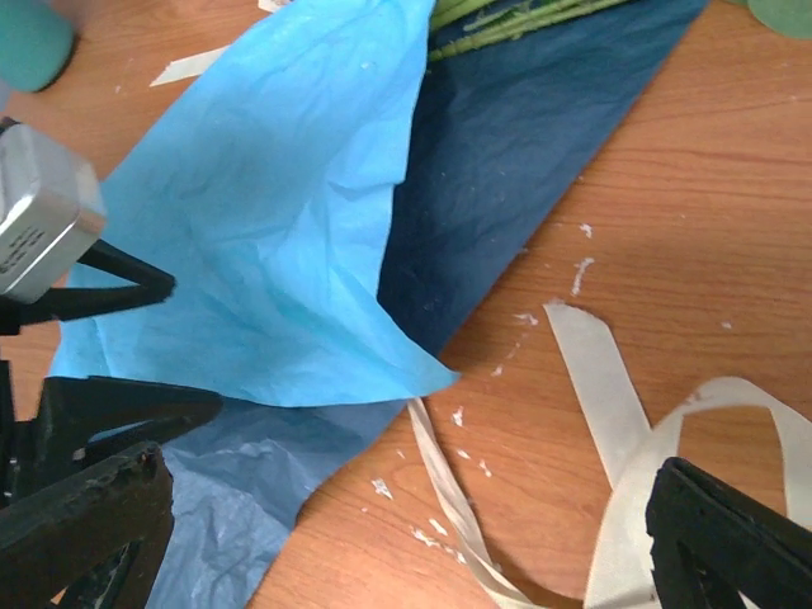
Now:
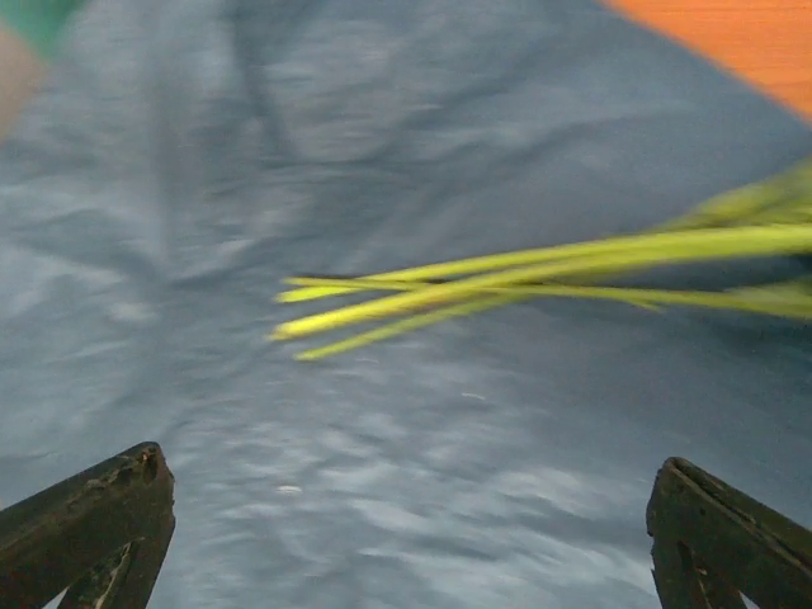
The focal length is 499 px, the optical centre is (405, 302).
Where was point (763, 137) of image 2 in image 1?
out of view
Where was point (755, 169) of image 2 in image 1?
out of view
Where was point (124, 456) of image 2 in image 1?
on the gripper
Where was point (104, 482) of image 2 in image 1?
on the gripper
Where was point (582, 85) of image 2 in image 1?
out of view
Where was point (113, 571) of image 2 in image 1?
on the gripper
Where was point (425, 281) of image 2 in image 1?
hidden
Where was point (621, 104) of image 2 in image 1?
out of view
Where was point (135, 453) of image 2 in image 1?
on the gripper
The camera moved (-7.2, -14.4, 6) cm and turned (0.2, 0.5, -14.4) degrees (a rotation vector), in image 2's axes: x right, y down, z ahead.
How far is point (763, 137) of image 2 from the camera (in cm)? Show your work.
Match in image 1: out of view, so can't triangulate
Depth ≈ 27.4 cm
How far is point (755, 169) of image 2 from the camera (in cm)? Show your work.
Match in image 1: out of view, so can't triangulate
Depth ≈ 26.8 cm
